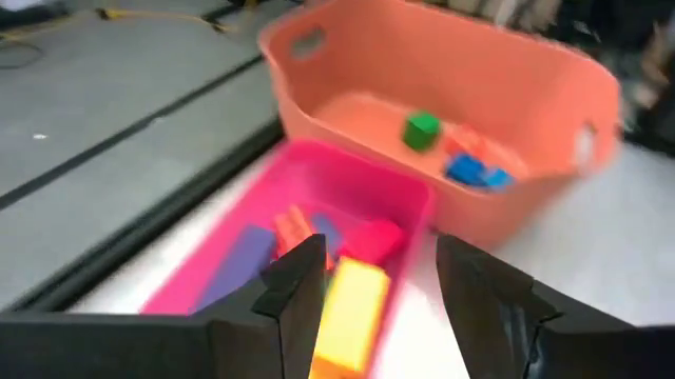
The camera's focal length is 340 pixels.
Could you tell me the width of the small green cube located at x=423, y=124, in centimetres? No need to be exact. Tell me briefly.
4 centimeters wide.
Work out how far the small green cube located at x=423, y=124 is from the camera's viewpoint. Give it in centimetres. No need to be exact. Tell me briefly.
Close to 36 centimeters.
